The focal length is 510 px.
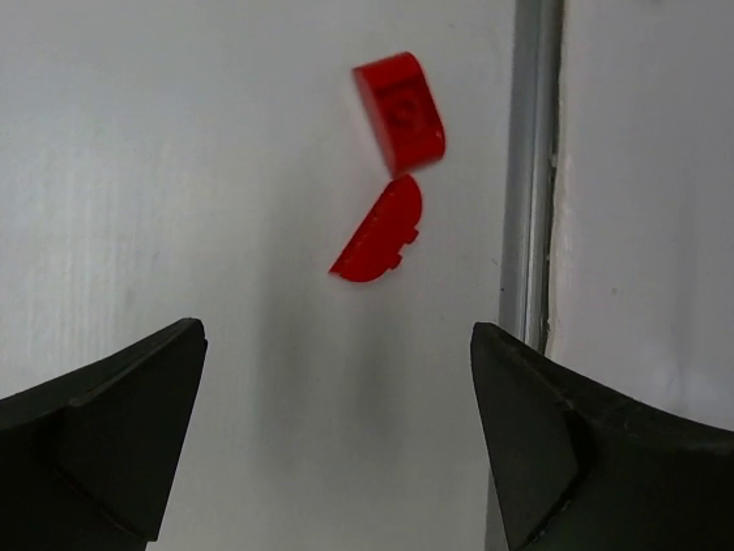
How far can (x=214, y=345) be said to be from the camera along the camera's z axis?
26.9 centimetres

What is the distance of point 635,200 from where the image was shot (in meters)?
0.327

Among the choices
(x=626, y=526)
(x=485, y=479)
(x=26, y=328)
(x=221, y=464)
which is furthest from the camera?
(x=485, y=479)

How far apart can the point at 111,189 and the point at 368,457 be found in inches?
7.88

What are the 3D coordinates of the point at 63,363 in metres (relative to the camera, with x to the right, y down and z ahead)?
(-0.152, 0.044, 0.250)

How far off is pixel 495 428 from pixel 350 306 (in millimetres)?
170

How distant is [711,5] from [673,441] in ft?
1.266

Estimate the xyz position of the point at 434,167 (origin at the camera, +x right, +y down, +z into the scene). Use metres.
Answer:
(0.039, -0.062, 0.297)

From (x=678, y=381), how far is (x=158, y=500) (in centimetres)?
33.9

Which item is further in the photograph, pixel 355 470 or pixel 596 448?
pixel 355 470

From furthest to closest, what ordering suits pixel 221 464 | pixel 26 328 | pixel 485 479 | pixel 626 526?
pixel 485 479
pixel 221 464
pixel 26 328
pixel 626 526

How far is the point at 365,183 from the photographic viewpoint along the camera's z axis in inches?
11.30

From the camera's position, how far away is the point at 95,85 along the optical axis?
25.0cm

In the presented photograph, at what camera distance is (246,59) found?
268 millimetres

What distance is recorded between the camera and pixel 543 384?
0.095 meters

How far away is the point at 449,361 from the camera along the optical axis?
30.4 cm

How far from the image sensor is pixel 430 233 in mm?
298

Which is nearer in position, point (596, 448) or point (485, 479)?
point (596, 448)

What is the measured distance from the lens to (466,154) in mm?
302

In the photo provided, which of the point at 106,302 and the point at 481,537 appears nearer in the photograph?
the point at 106,302

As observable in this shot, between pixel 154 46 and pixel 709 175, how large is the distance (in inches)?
13.74

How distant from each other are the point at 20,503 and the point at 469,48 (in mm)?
304

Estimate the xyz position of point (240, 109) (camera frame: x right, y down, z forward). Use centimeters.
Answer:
(-6.7, -8.8, 26.9)
